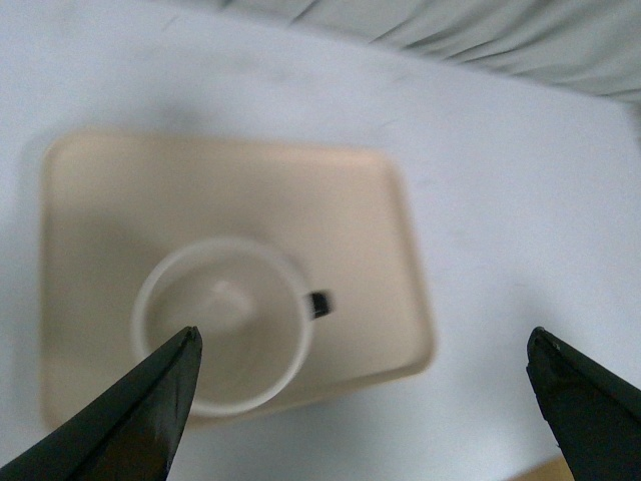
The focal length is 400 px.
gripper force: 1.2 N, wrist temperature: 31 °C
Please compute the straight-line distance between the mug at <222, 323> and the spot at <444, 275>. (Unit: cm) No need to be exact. Around 23 centimeters.
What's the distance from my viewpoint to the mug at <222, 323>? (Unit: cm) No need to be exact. About 29 centimeters from the camera.
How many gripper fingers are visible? Two
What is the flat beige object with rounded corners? It looks like a shallow tray.
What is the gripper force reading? The gripper force reading is 1.2 N.
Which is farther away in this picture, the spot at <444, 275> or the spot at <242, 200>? The spot at <444, 275> is the farther one.
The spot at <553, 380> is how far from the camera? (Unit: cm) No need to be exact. I'd say 9 centimeters.
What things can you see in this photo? There is a beige tray, a round white cup-like container with a small black part on its side, a pale tabletop, some grey fabric and two dark gripper fingers.
